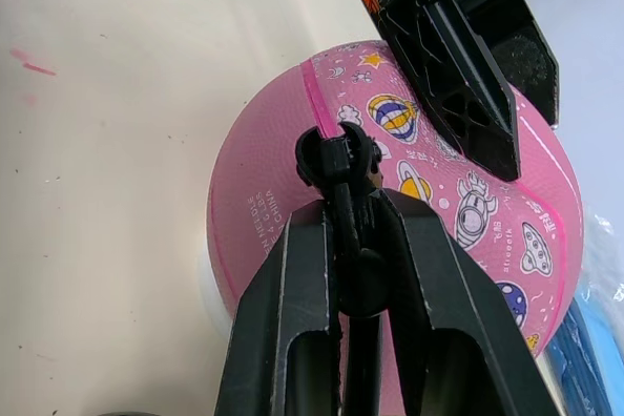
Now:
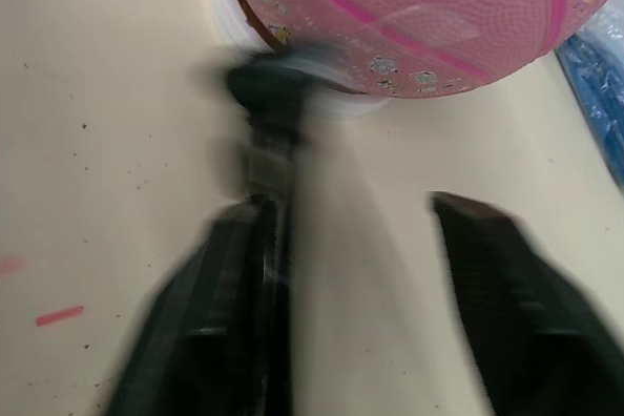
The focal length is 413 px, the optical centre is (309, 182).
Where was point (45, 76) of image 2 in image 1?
[36, 372]
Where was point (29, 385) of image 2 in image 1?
out of view
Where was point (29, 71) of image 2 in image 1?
[23, 368]
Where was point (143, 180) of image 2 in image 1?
out of view
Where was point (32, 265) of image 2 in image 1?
out of view
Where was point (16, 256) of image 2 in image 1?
out of view
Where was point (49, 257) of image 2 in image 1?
out of view
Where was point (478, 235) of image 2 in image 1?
on the gripper
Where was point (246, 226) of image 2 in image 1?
on the gripper
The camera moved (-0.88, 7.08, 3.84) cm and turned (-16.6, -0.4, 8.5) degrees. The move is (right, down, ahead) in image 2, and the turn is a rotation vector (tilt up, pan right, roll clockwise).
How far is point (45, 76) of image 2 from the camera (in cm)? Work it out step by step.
In image 1: (36, 372)
Lens distortion: small
Corrected for the turn = (36, 372) rotated by (16.6, 0.4, -8.5) degrees = (85, 274)
Parallax in y = 274 - 76 = 198 px
Pixels from centre = 274 - 182 = 92 px
Depth = (focal length · move down - pixels from centre · move ahead) / parallax = (413 · 7.08 - 92 · 3.84) / 198 = (2924.04 - 353.28) / 198 = 2570.76 / 198 = 13.0 cm
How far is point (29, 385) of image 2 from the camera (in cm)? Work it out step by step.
In image 1: out of view, so can't triangulate
Estimated depth ≈ 9.7 cm
